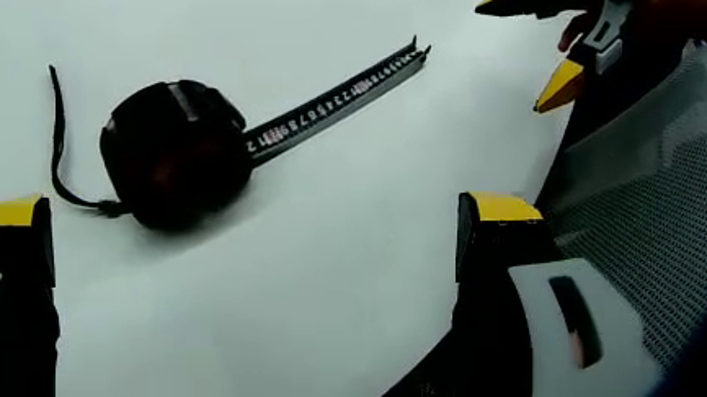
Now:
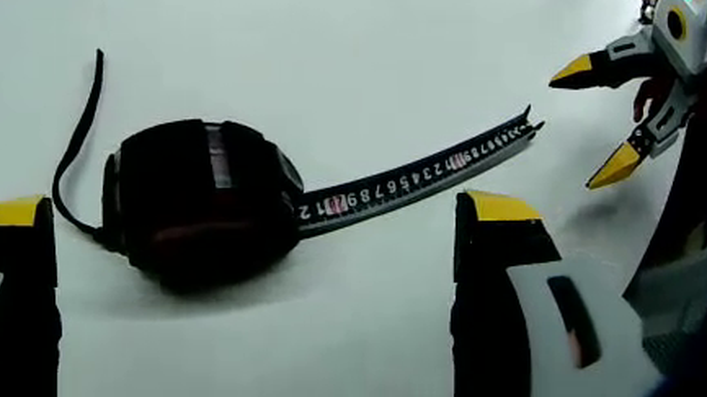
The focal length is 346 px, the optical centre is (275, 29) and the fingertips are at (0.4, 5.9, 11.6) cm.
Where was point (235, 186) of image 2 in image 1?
[201, 119]
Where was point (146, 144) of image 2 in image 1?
[130, 108]
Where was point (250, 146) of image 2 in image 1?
[201, 92]
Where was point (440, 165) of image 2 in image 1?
[347, 92]
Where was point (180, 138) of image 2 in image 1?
[154, 96]
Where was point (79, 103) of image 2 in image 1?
[47, 112]
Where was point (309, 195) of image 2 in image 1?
[250, 132]
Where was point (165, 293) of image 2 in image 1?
[159, 240]
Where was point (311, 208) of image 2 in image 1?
[254, 142]
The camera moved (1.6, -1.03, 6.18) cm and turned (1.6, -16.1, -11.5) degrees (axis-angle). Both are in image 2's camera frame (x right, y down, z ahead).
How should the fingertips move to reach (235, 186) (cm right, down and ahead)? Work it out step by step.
Match in image 1: (201, 119)
Lens distortion: too large to triangulate
Depth by eye ≈ 11.3 cm
Right of the camera ≈ -1.4 cm
Down from the camera ≈ 5.6 cm
From the fingertips = (right, down, depth) − fingertips = (-1.4, 5.6, 11.3) − (0.4, 5.9, 11.6) = (-1.8, -0.3, -0.3) cm
Would the fingertips close on that exact spot? yes
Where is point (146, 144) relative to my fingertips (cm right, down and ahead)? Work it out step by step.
Match in image 1: (130, 108)
Lens distortion: large, but it has little effect on this depth
With the camera's turn undone = (130, 108) rotated by (-1.6, 16.1, 11.5) degrees = (221, 93)
Parallax in x = 221 − 146 = 75 px
Pixels from centre = 221 − 275 = -54 px
Depth = (focal length × move right − pixels from centre × move ahead) / parallax = (346 × 1.6 − (-54) × 6.18) / 75 = (553.6 − (-333.72)) / 75 = 887.32 / 75 = 11.8 cm
Right of the camera ≈ -4.8 cm
Down from the camera ≈ 4.3 cm
From the fingertips = (right, down, depth) − fingertips = (-4.8, 4.3, 11.8) − (0.4, 5.9, 11.6) = (-5.2, -1.6, 0.2) cm
Would the fingertips close on that exact spot? no
